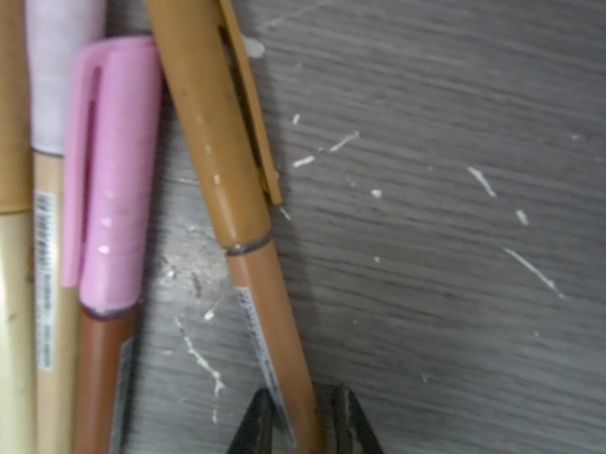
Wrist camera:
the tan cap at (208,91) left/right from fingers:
Left: 1.9cm
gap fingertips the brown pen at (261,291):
3.8cm
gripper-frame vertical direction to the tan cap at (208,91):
Up
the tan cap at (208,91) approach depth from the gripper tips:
1.1cm
